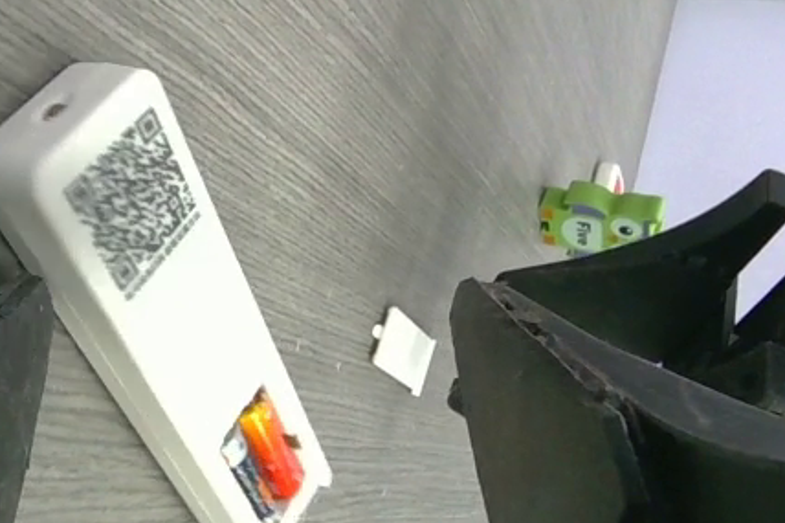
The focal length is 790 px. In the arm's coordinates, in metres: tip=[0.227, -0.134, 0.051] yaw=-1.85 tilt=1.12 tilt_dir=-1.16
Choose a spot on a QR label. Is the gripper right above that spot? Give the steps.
QR label: pixel (132, 199)
Spot straight below the gripper: (172, 280)
Error right in the image ≈ -0.011 m
Error up in the image ≈ 0.019 m
Image right, in the arm's axes = (cos(yaw), sin(yaw)) = (cos(-1.85), sin(-1.85)) = (-0.276, -0.961)
Image up, in the arm's axes = (-sin(yaw), cos(yaw)) = (0.961, -0.276)
Move = error right × image right + error up × image up = -0.011 × (-0.276, -0.961) + 0.019 × (0.961, -0.276) = (0.021, 0.005) m
Goal = tip + move = (0.227, -0.134) + (0.021, 0.005) = (0.248, -0.129) m
Length of the move = √(0.021² + 0.005²) = 0.022 m
Lined up (within 0.02 m)? 0.022 ≥ 0.02, so no
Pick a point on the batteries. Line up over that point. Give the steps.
Batteries: pixel (270, 446)
Spot straight below the gripper: (172, 280)
Error right in the image ≈ 0.039 m
Error up in the image ≈ -0.059 m
Image right, in the arm's axes = (cos(yaw), sin(yaw)) = (cos(-1.85), sin(-1.85)) = (-0.276, -0.961)
Image up, in the arm's axes = (-sin(yaw), cos(yaw)) = (0.961, -0.276)
Move = error right × image right + error up × image up = 0.039 × (-0.276, -0.961) + (-0.059) × (0.961, -0.276) = (-0.067, -0.021) m
Goal = tip + move = (0.227, -0.134) + (-0.067, -0.021) = (0.160, -0.155) m
Length of the move = √((-0.067)² + (-0.021)²) = 0.070 m
Lined up before moving (within 0.02 m)? 0.070 ≥ 0.02, so no
